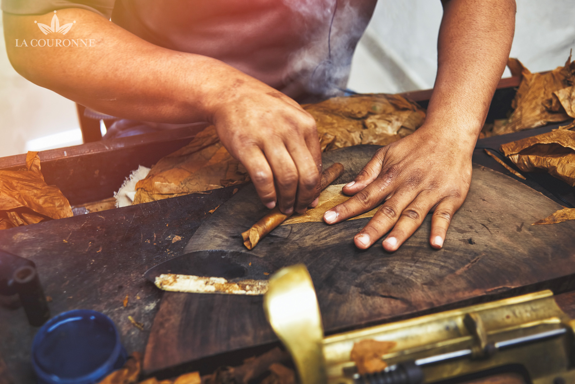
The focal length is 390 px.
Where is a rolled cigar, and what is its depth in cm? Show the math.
Pixel: (280, 217)
Opposite edges: (244, 243), (342, 165)
Apparent size = sqrt((342 - 244)^2 + (243 - 165)^2) = 125 px
Actual size: about 14.0 cm
Depth = focal length * actual size / apparent size = 390 * 14.0 / 125 = 43.7 cm
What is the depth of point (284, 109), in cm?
41.4
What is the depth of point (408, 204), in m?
0.463
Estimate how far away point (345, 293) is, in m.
0.374
